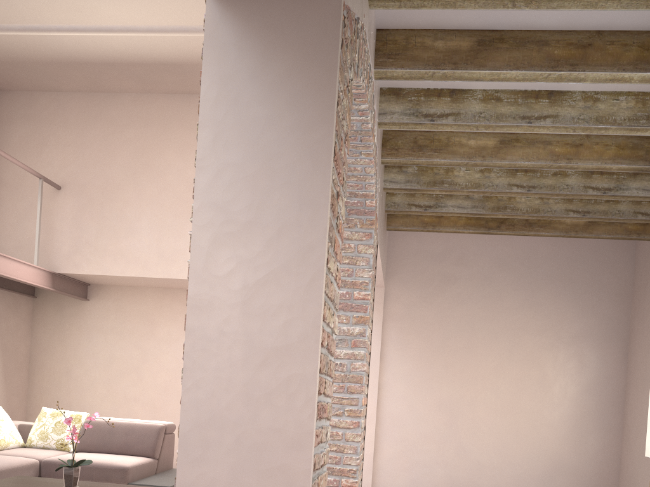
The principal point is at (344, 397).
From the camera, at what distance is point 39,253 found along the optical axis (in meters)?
6.48

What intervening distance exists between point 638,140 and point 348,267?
2.04 m

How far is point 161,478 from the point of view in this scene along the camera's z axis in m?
5.18

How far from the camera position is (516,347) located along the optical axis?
5.98m

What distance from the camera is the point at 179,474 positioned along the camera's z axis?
164cm

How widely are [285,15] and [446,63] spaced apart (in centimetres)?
144

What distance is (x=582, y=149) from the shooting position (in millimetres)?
3736

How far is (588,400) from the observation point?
592cm

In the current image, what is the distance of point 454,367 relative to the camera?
605 centimetres

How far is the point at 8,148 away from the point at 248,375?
6627mm

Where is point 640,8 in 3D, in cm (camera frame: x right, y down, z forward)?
(116, -152, 225)

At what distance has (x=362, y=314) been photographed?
381 cm

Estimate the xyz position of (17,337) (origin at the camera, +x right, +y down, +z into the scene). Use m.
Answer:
(-3.96, -0.73, 6.96)

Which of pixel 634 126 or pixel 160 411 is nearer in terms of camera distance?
pixel 634 126

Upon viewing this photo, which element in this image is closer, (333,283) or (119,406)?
(333,283)

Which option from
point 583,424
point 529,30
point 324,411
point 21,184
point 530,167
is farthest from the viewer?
point 21,184

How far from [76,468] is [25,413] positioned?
4.01 metres

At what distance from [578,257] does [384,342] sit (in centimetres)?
216

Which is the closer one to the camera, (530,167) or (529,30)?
(529,30)

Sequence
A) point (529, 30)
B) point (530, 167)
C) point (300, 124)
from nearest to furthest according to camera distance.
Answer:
point (300, 124), point (529, 30), point (530, 167)

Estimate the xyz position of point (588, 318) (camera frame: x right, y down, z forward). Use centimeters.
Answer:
(251, -81, 591)

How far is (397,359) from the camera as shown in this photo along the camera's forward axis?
20.0 ft

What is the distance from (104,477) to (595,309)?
497cm
